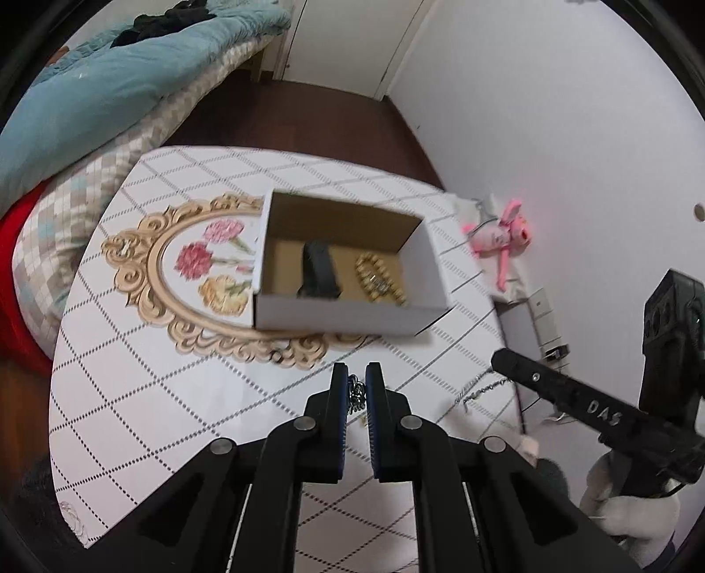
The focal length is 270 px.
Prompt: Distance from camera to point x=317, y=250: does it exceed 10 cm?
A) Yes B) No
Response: A

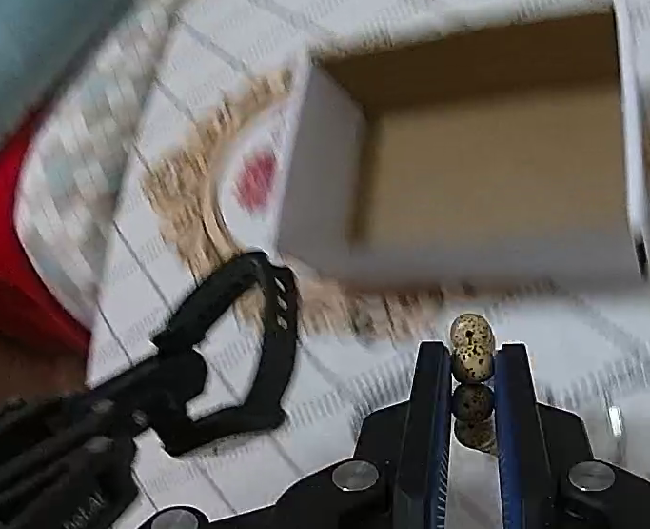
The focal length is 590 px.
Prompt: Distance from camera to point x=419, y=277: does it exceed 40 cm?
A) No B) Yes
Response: A

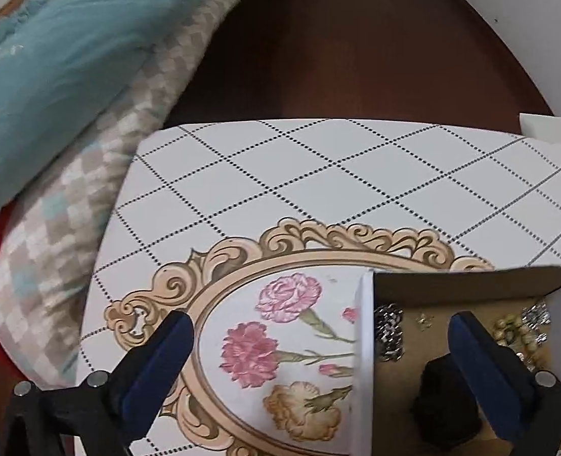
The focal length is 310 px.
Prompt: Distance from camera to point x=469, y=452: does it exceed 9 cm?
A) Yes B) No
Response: A

